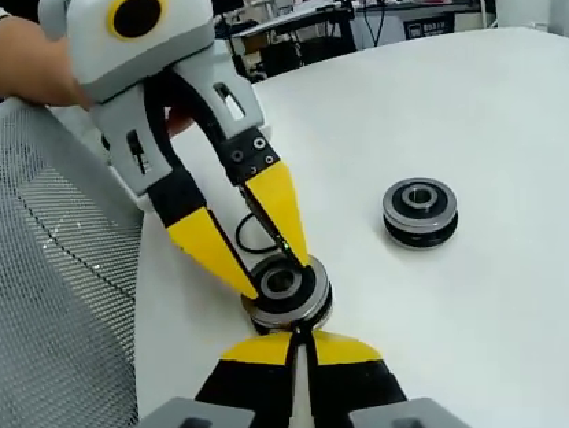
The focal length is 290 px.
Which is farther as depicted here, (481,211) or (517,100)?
(517,100)

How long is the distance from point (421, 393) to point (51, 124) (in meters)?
0.34

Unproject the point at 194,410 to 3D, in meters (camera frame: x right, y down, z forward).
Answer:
(-0.024, 0.052, 0.061)

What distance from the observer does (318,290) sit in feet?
0.41

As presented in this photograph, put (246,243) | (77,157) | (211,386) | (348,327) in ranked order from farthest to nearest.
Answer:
1. (77,157)
2. (246,243)
3. (348,327)
4. (211,386)

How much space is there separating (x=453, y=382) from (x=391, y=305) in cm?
4.8

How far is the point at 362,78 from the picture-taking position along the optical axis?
387 millimetres

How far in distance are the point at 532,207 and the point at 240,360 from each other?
0.18 meters

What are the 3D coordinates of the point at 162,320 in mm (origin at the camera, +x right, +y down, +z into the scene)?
(-72, 64, 154)

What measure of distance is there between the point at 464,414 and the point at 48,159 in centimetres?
33.0

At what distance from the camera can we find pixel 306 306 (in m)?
0.12

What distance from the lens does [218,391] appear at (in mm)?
72

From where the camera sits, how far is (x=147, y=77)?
13.3 centimetres

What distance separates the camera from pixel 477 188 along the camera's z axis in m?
0.16

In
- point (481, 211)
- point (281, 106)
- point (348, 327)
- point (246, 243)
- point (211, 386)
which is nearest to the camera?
point (211, 386)

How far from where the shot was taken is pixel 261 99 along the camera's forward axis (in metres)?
0.43

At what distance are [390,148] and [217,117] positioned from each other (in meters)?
0.15

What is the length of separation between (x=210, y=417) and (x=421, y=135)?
9.75 inches

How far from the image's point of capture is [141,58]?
0.11m

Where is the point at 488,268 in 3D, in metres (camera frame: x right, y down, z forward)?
(0.101, 0.029, 0.118)

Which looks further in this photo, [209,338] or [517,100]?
[517,100]

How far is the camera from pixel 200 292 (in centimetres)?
16.4

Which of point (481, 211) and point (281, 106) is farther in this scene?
point (281, 106)
